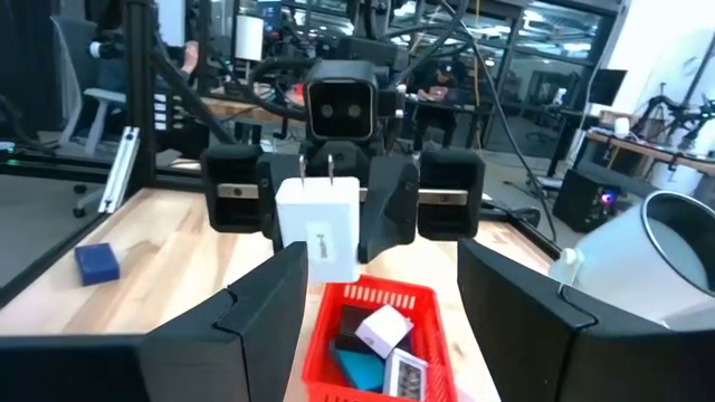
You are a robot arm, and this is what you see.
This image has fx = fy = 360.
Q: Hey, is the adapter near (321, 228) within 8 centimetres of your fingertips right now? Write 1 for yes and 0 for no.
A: 1
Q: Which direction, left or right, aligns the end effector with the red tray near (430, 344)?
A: right
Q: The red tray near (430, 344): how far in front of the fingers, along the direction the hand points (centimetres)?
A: 16.9
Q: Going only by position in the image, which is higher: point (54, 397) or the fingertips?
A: the fingertips
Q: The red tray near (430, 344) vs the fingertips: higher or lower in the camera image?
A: lower
